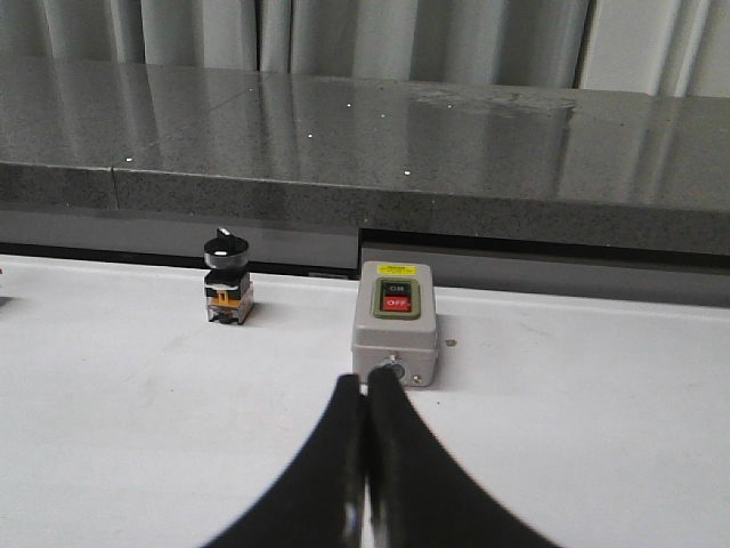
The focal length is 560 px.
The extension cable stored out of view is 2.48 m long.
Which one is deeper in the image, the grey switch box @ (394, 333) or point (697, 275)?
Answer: point (697, 275)
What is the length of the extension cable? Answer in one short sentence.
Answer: The extension cable is 2.48 m long.
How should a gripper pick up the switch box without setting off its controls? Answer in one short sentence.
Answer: Grip it by its two side walls and keep clear of the buttons on its face.
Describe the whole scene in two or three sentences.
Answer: A switch box with push buttons and a small black-topped object with an orange part stand apart on a white surface. Behind them runs a dark, glossy, speckled slab, with pale vertical folds or panels at the very back. Dark gripper fingers reach in from the bottom edge, and a bit of something else shows at the left edge.
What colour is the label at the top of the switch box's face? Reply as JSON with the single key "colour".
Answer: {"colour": "yellow"}
